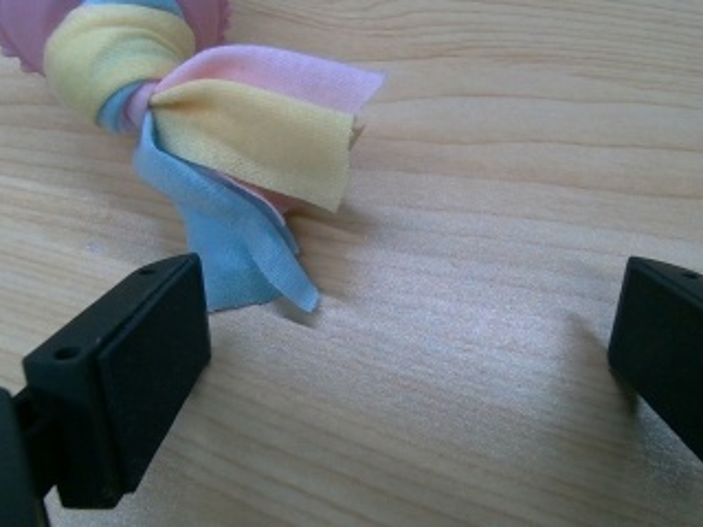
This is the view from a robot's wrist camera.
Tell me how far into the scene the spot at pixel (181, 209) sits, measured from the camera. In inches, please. 3.9 in.
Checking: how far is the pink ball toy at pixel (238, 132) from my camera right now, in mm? 87 mm.
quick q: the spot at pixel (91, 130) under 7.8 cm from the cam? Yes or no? No.
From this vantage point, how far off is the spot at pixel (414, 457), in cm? 8.9 cm.
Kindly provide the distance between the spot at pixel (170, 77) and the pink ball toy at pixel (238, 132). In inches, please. 0.6 in.
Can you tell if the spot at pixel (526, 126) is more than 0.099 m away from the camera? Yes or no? Yes.
